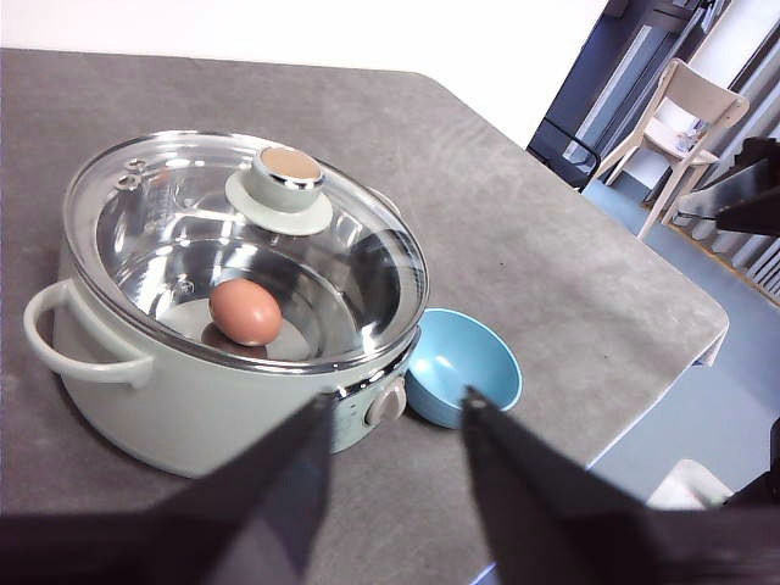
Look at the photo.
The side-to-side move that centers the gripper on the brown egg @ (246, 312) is eleven centimetres left.
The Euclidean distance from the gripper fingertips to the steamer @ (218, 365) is eighteen centimetres.
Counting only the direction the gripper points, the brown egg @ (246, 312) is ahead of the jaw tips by twenty-four centimetres.
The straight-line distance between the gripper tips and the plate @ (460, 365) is forty centimetres.
